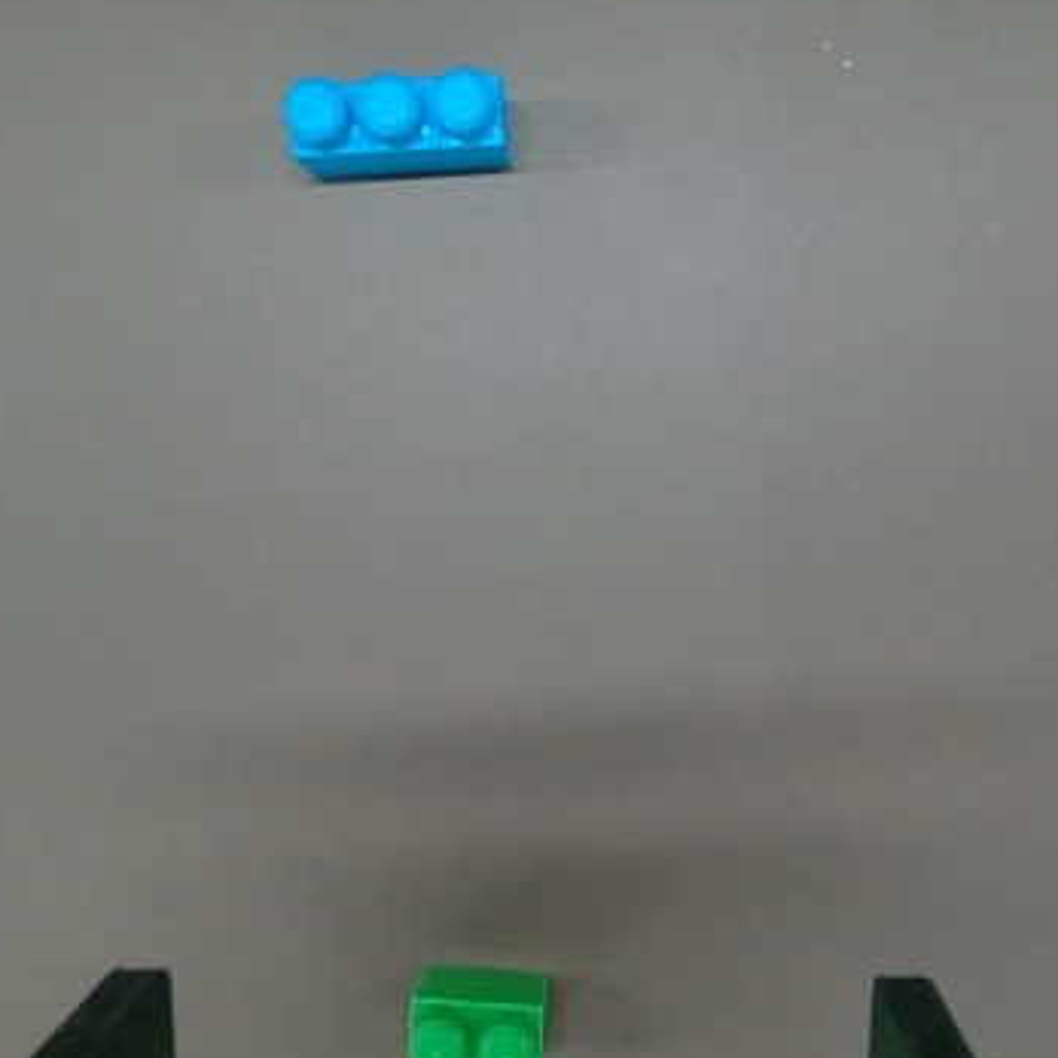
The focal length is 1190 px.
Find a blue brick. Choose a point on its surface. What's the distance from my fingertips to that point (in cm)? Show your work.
Where the fingertips would meet: at (526, 999), depth ≈ 16.4 cm
Blue brick: at (391, 126), depth ≈ 50.5 cm
Forward = object depth - fingertip depth = 50.5 - 16.4 = 34.1 cm
Right of the fingertips ≈ -7.9 cm
Down from the fingertips ≈ -24.5 cm
Total distance = sqrt(forward^2 + right^2 + down^2) = sqrt(34.1^2 + (-7.9)^2 + (-24.5)^2) = 42.7 cm
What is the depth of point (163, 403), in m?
0.57
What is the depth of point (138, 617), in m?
0.58
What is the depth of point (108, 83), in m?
0.55
